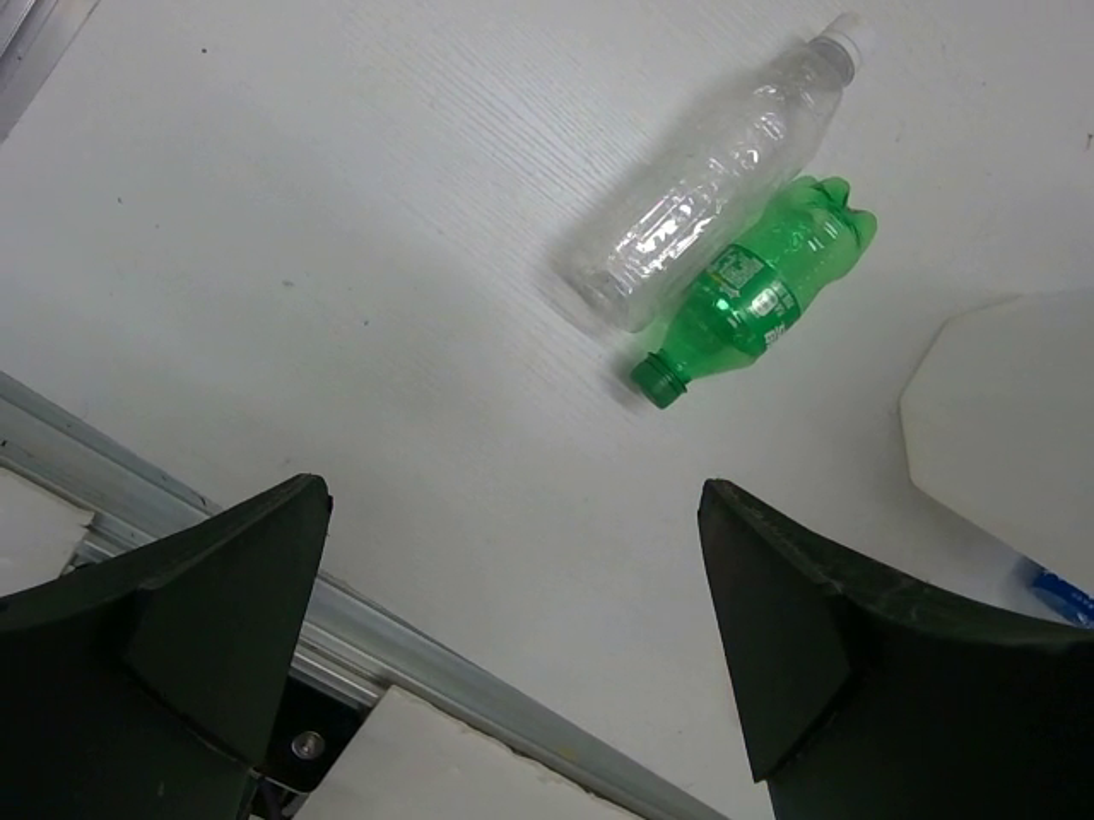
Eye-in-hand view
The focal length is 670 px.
### Direction check: does moving the green bottle at x=751, y=298 to the aluminium rail at x=429, y=643 mean going left or right in the image?
A: left
B: right
A

### As the frame is displayed, does the aluminium rail at x=429, y=643 sit down or up from the green bottle at x=751, y=298?
A: up
B: down
B

